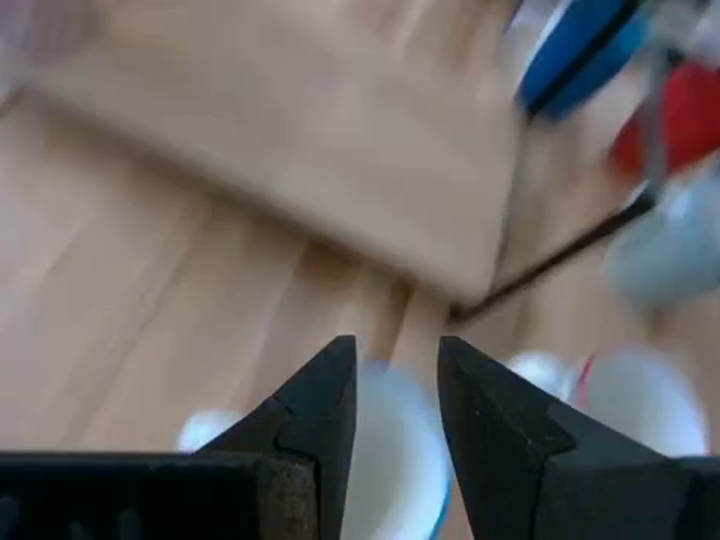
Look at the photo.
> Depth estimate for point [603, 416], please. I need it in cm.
26.6
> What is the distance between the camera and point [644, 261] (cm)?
40.2
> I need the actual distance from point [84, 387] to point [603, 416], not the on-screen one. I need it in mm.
291
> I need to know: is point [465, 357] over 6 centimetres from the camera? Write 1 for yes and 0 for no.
1
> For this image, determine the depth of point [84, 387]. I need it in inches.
10.7
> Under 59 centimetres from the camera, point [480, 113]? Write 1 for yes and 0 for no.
1
